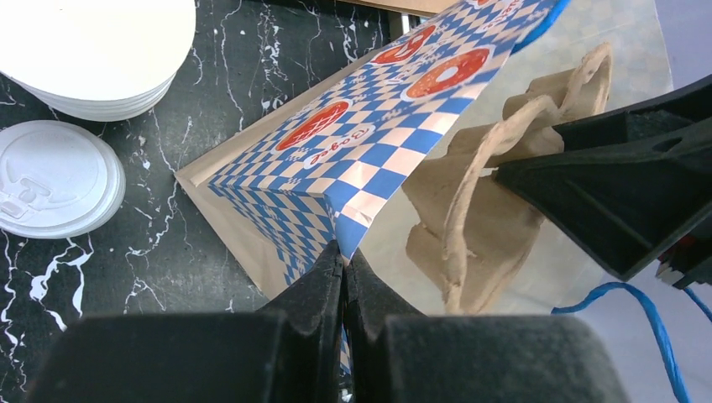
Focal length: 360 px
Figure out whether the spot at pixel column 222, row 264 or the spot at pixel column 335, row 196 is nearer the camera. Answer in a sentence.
That would be the spot at pixel column 335, row 196.
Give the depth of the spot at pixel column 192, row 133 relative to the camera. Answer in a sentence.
The depth is 34.9 cm.
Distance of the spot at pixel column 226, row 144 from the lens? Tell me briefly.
36.0 cm or so.
